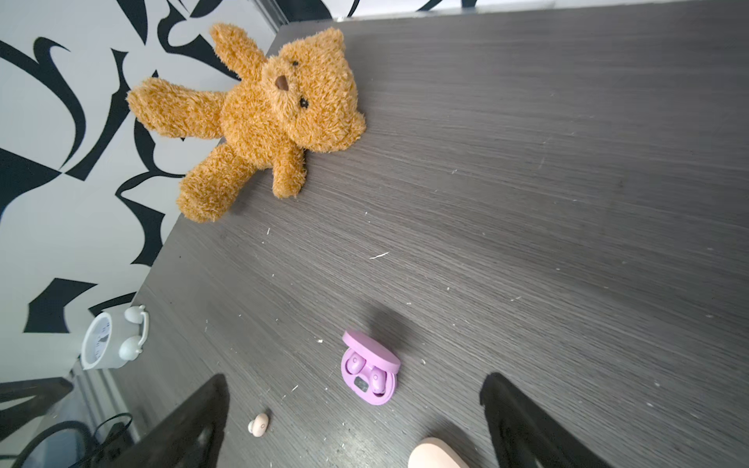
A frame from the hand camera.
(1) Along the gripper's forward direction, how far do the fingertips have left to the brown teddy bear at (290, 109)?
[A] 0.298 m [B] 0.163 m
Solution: A
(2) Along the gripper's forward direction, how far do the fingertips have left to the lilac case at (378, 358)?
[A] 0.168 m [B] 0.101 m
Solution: B
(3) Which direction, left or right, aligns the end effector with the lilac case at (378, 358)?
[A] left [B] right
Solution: B
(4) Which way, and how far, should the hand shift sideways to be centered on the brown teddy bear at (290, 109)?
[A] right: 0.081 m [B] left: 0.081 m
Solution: B
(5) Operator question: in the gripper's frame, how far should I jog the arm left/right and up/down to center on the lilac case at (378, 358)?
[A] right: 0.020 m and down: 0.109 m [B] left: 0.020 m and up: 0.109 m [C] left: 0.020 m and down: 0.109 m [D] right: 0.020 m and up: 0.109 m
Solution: A
